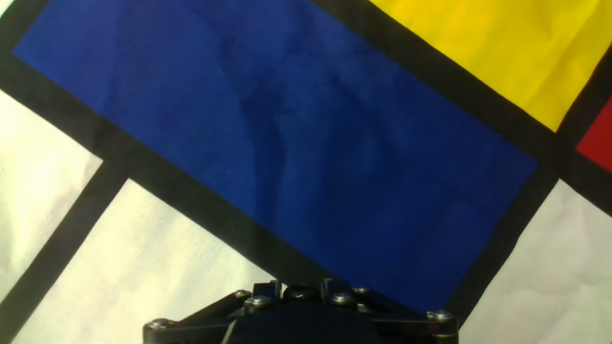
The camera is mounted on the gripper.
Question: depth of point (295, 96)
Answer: ~321 mm.

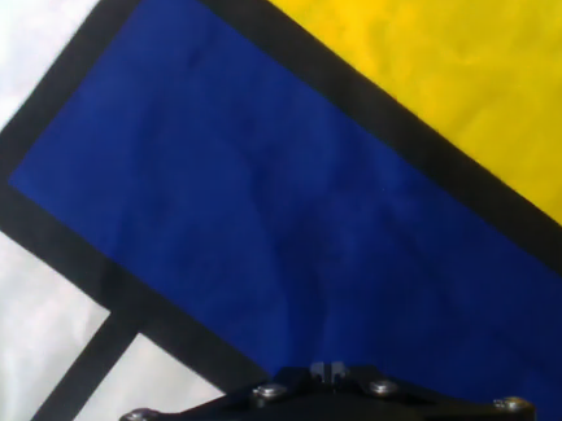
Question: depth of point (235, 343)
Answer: ~365 mm.

